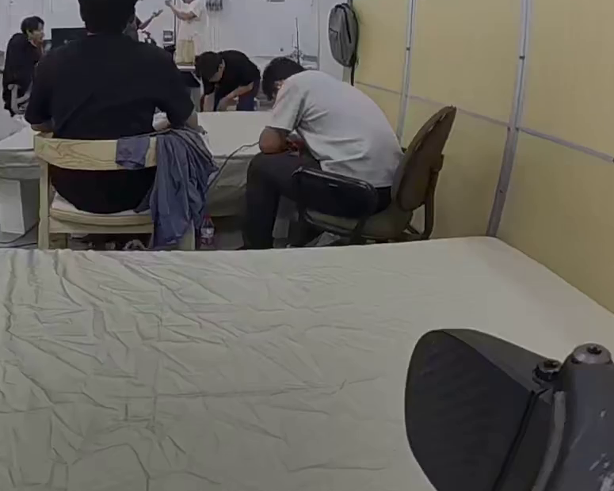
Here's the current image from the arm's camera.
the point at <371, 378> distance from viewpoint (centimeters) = 76.9
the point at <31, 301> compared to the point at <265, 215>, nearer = point at <31, 301>
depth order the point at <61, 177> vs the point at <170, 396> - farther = point at <61, 177>
